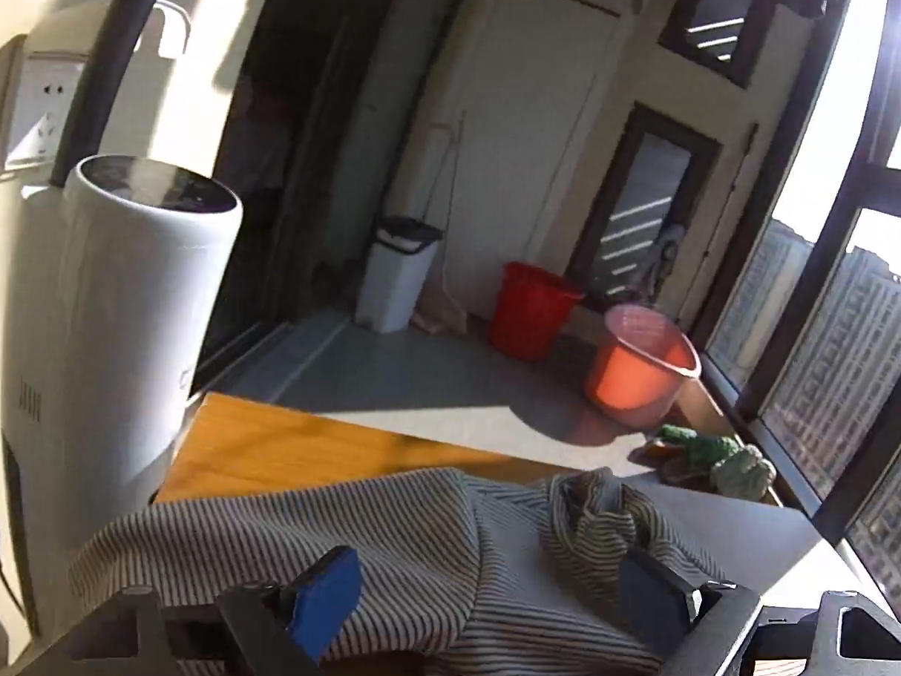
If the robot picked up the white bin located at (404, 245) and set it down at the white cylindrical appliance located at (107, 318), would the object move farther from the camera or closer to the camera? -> closer
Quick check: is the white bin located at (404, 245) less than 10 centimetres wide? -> no
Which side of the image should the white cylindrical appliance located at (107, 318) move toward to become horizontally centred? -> right
